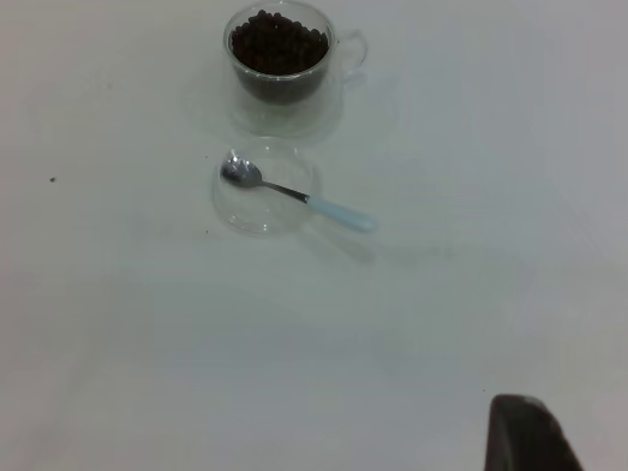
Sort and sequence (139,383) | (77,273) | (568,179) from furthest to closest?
1. (568,179)
2. (77,273)
3. (139,383)

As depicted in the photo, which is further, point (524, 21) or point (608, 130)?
point (524, 21)

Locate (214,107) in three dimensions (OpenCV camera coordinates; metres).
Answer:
(-0.085, -0.109, 0.622)

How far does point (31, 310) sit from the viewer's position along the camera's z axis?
0.52 m

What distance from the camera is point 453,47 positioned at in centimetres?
66.3

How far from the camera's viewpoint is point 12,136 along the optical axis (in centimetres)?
60.1

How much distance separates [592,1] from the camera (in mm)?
698

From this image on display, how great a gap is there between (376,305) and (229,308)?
105 millimetres

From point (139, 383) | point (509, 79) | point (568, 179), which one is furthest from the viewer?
point (509, 79)

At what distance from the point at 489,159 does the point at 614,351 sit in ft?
0.59

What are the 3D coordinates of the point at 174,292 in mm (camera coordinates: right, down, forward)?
(-101, 41, 525)

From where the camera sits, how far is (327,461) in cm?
46.1

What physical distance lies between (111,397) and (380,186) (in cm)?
25.6

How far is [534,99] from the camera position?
0.63m

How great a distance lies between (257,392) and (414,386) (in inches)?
4.14

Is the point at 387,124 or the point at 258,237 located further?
the point at 387,124

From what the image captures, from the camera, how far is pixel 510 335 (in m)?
0.51

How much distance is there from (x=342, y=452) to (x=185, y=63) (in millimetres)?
370

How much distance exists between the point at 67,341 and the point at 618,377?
0.37 metres

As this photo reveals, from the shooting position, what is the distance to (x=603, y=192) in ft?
1.90

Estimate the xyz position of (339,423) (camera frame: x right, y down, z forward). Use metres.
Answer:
(0.016, 0.122, 0.475)

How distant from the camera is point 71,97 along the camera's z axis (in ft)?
2.05

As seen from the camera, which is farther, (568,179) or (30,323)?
(568,179)
